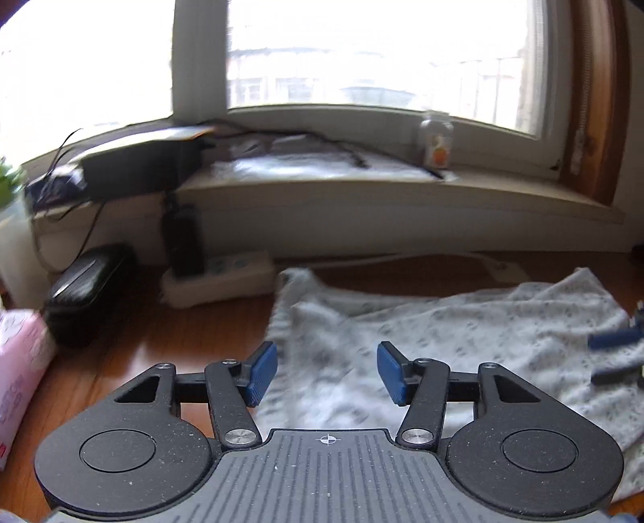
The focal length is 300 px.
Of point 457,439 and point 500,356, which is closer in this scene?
point 457,439

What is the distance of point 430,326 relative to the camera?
0.897ft

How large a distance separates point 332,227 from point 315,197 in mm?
71

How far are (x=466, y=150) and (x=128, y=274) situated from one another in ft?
1.794

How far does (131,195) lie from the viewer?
0.281 metres

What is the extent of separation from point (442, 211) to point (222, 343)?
328 millimetres

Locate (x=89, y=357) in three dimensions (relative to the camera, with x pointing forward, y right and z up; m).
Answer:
(0.226, -0.246, -0.088)

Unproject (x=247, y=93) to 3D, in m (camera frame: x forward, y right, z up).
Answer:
(0.393, -0.126, 0.278)

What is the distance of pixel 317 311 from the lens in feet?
0.848

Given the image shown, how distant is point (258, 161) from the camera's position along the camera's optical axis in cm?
33.4

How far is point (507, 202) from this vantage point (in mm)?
352

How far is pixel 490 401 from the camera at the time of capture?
0.220ft

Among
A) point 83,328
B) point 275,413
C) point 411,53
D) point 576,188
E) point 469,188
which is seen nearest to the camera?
point 275,413

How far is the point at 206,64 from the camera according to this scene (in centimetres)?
32.9

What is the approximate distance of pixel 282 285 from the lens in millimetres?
273

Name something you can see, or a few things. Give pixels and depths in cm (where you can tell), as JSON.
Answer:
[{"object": "black case", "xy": [87, 290], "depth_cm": 23.0}, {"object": "wide window sill", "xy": [382, 189]}, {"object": "pale grey speckled garment", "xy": [463, 346], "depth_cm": 24.8}, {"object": "pink packet", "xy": [20, 362]}, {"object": "wooden bench", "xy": [169, 334], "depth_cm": 26.9}, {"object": "small clear jar", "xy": [437, 139]}]

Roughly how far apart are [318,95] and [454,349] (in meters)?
0.404

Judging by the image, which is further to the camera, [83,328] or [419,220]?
[419,220]
